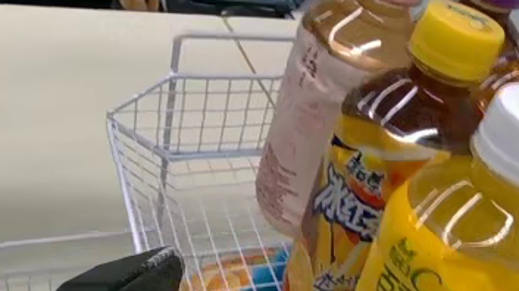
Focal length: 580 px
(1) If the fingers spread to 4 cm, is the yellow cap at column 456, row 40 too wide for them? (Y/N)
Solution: N
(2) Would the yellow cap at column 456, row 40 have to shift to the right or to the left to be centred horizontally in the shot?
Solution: Left
